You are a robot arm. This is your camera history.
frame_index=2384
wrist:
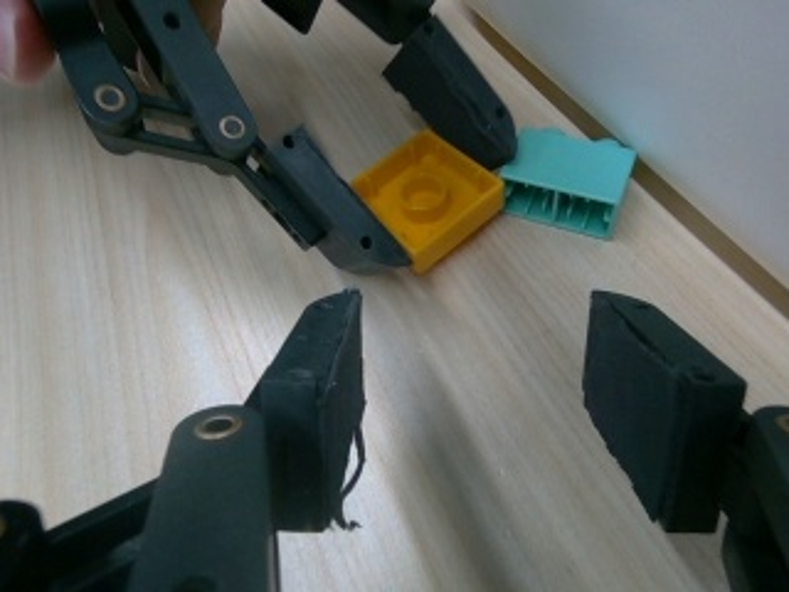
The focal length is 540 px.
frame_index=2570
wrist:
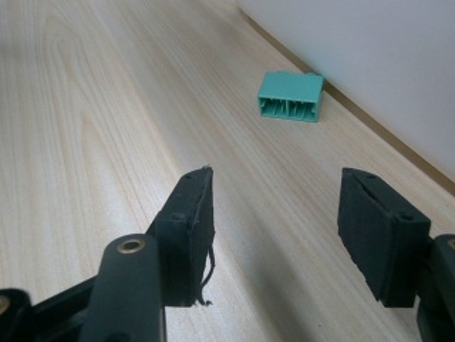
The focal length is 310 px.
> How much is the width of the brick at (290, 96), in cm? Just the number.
3.1
